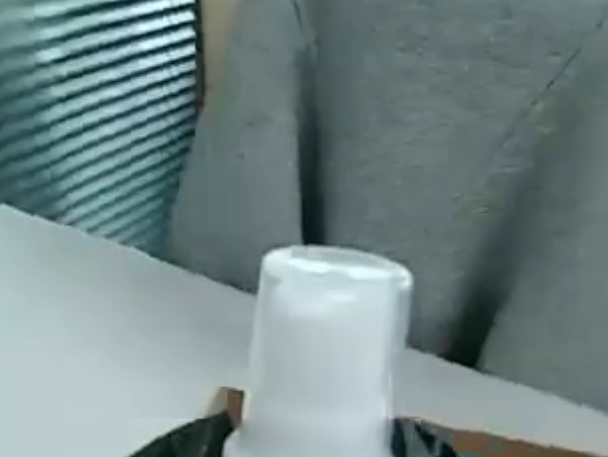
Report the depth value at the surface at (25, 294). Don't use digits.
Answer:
fifty-two centimetres
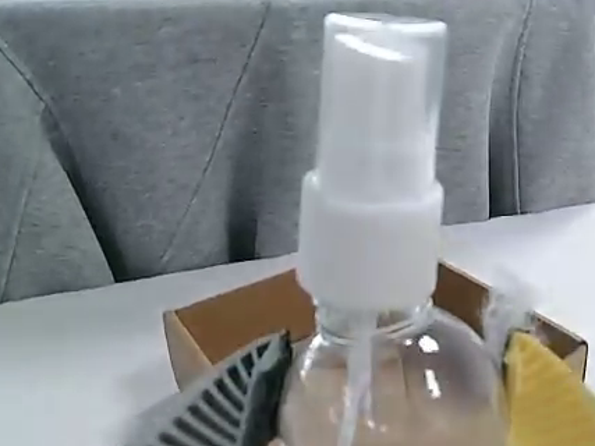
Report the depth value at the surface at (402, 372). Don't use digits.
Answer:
ten centimetres
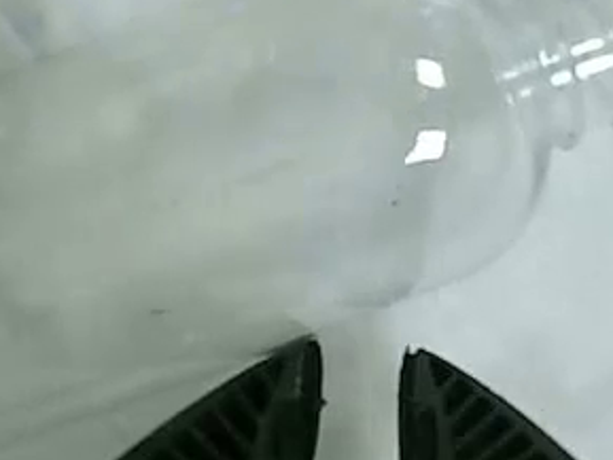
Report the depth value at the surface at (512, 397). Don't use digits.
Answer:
fourteen centimetres
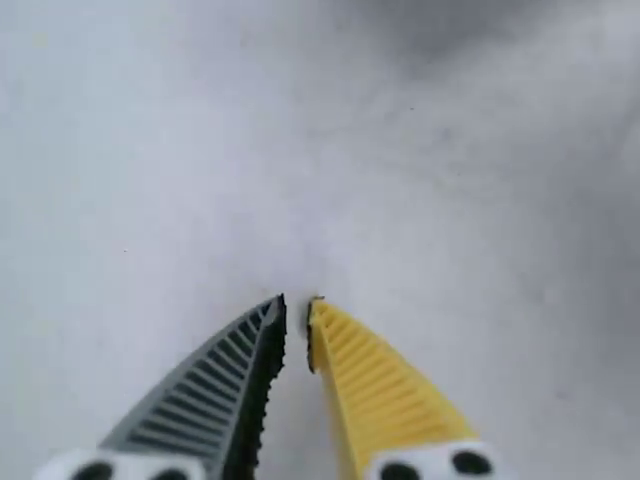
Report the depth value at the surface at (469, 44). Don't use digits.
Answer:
fifteen centimetres
